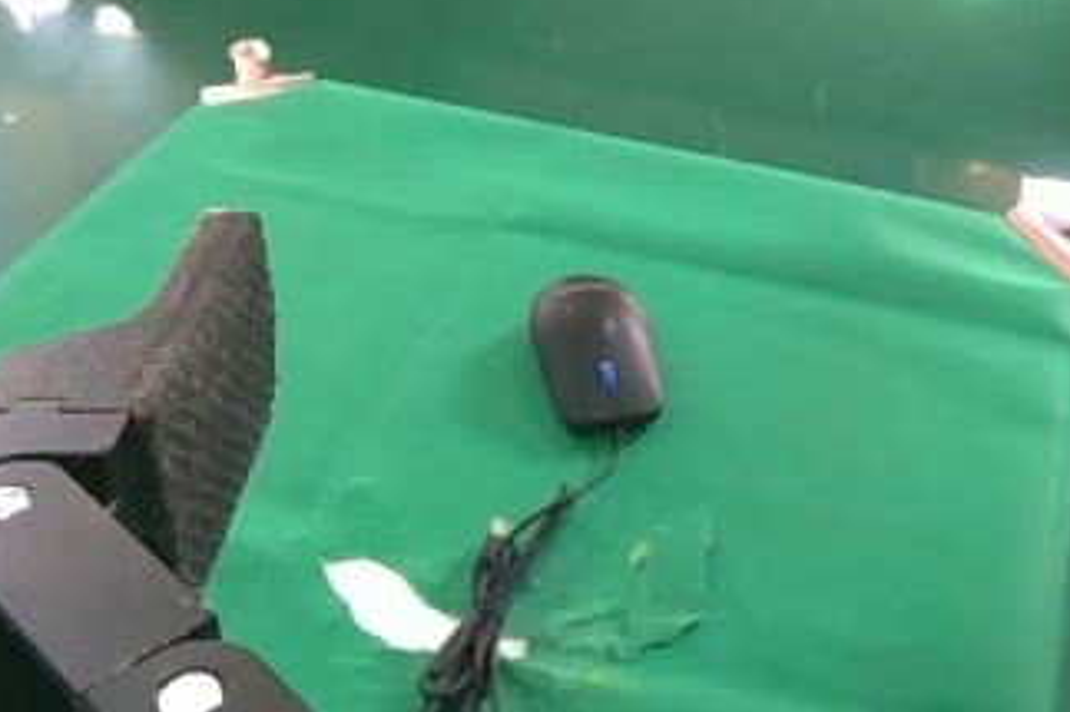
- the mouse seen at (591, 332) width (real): 2 inches
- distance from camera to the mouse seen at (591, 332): 28 inches
